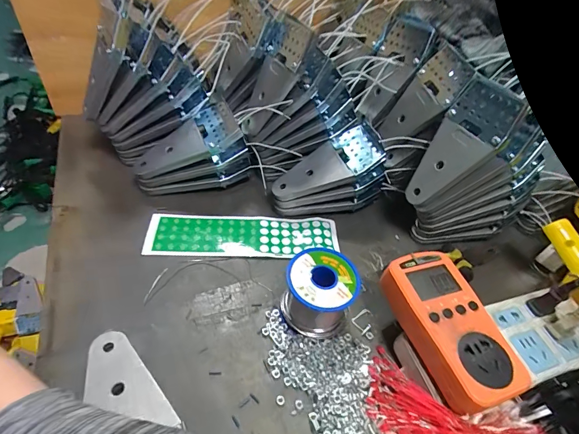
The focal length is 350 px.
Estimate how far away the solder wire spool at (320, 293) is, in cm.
33.7
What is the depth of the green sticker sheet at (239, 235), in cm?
41.6
